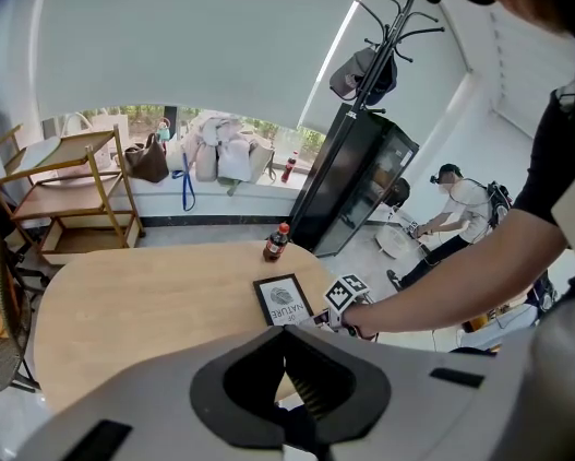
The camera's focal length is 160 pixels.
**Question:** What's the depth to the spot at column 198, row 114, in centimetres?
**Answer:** 82

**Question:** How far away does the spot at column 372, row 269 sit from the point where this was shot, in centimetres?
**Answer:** 154

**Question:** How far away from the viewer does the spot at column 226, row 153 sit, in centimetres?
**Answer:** 85

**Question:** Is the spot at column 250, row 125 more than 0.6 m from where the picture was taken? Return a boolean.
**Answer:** true

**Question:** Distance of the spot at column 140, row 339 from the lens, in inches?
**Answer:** 10

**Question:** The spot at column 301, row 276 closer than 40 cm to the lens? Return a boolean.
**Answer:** false

